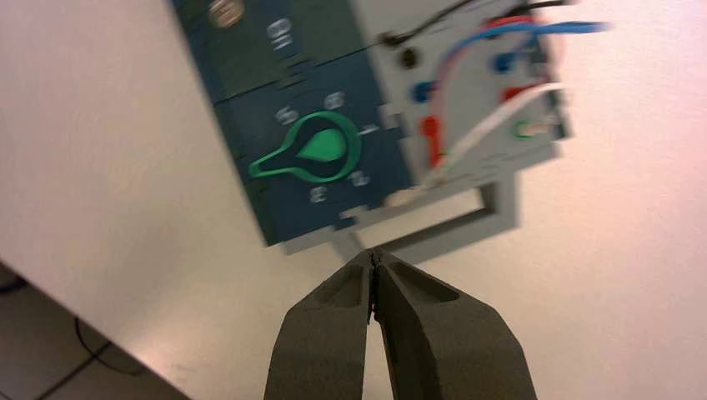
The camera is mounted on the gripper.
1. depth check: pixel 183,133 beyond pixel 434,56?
yes
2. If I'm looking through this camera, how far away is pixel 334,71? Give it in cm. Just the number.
23.2
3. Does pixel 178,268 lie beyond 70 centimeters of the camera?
no
